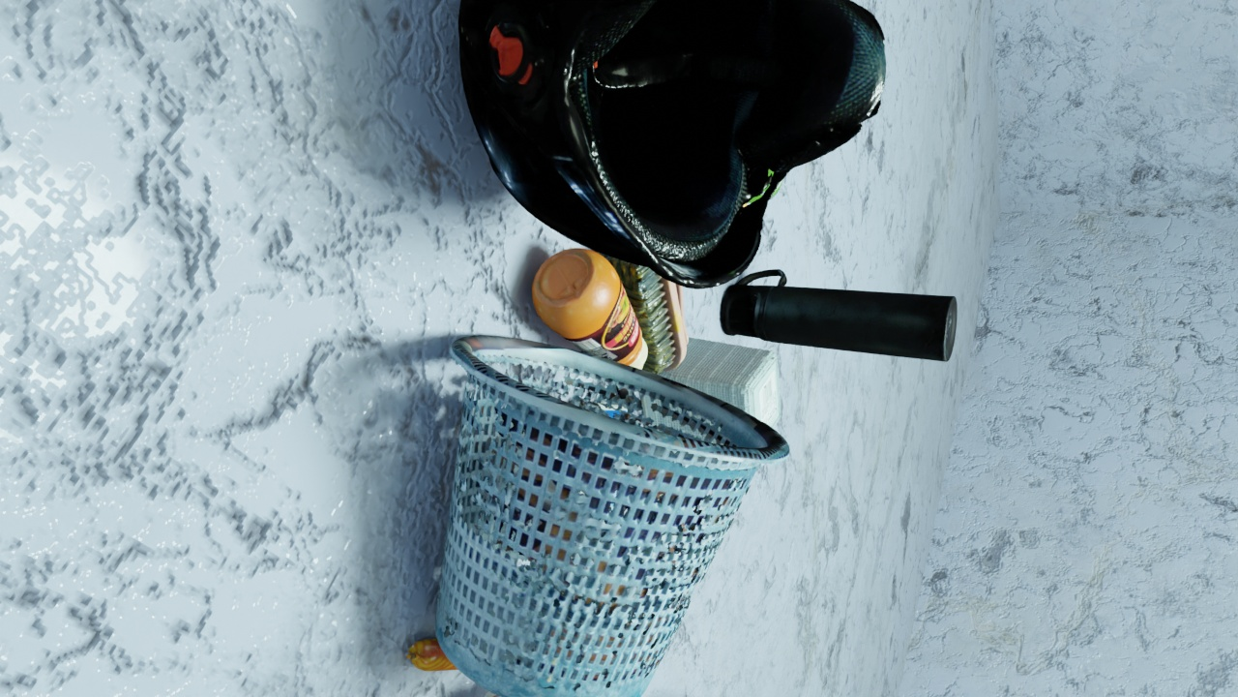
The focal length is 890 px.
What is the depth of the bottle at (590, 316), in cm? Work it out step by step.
Edges: (580, 248), (633, 367)
Real size across the view ≈ 10.3 cm
Size in pixels = √((633 - 580)² + (367 - 248)²) = 130 px
Depth = focal length × real size / size in pixels = 890 × 10.3 / 130 = 70.5 cm
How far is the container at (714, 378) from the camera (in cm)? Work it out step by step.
Edges: (664, 371), (777, 424)
Real size across the view ≈ 12.1 cm
Size in pixels = √((777 - 664)² + (424 - 371)²) = 125 px
Depth = focal length × real size / size in pixels = 890 × 12.1 / 125 = 86.2 cm
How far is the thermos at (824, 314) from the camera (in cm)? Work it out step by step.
Edges: (723, 297), (956, 333)
Real size across the view ≈ 25.6 cm
Size in pixels = √((956 - 723)² + (333 - 297)²) = 236 px
Depth = focal length × real size / size in pixels = 890 × 25.6 / 236 = 96.5 cm
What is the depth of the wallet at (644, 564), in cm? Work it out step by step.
Edges: (664, 516), (664, 623)
Real size across the view ≈ 10.6 cm
Size in pixels = 623 - 516 = 107 px
Depth = focal length × real size / size in pixels = 890 × 10.6 / 107 = 88.2 cm
